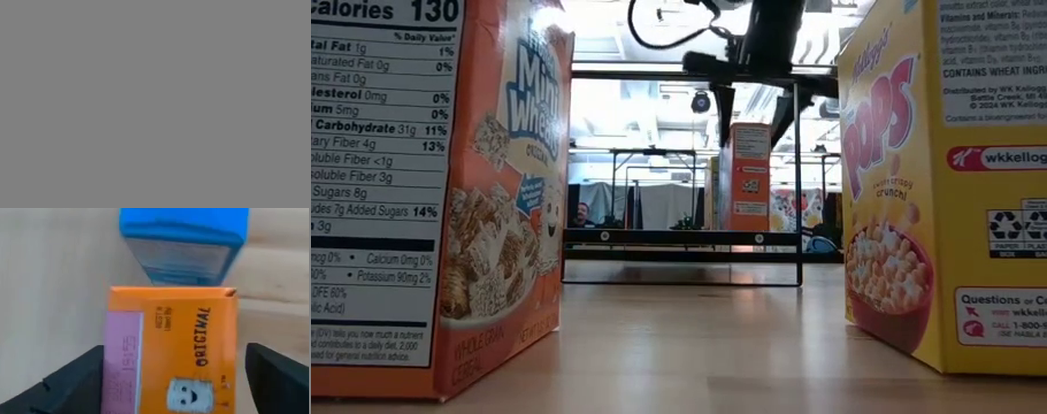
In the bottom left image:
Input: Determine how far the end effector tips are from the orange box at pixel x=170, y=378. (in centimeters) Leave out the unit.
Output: 2.4
